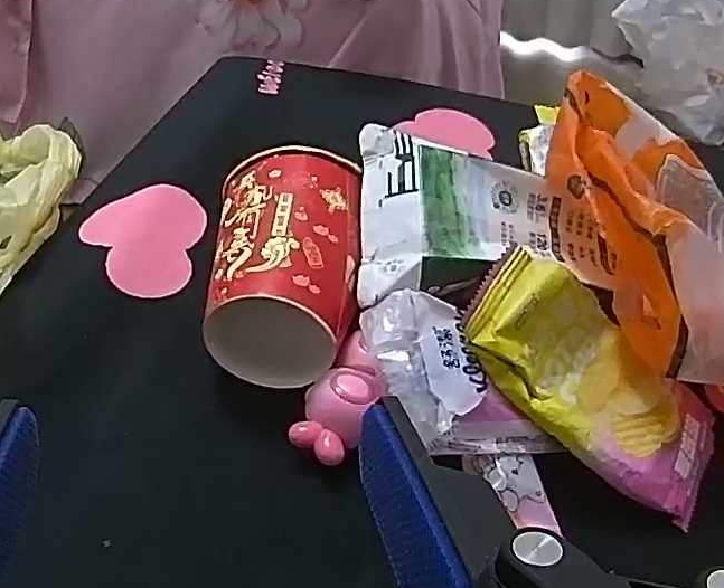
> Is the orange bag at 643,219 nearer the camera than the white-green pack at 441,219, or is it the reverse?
The orange bag.
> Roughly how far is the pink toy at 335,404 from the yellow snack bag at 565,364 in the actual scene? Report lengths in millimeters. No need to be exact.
~86 mm.
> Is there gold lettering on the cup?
Yes, the cup has gold lettering on its side.
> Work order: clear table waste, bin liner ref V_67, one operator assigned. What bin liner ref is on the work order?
V_67
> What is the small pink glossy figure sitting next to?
It is next to the open end of the red paper cup, beside the pile of wrappers.
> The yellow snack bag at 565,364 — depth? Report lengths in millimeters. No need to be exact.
~250 mm.
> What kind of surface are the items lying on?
They are lying on a black, flat tabletop-like surface.
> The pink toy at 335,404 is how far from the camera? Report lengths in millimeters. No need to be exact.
~241 mm.
